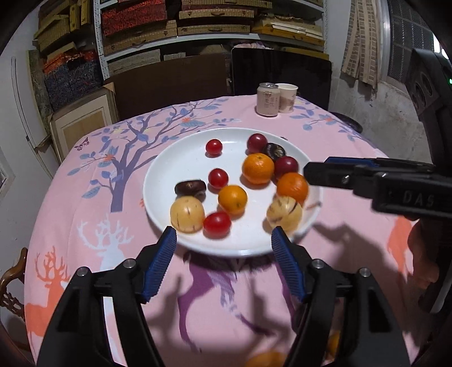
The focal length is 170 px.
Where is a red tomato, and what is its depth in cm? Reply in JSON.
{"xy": [217, 224], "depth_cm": 18.4}
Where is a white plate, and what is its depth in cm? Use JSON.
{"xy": [181, 158], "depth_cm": 29.7}
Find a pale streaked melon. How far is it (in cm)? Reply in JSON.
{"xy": [187, 214], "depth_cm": 18.7}
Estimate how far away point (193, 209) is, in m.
0.192
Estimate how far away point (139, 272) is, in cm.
7.1
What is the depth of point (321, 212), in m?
0.223
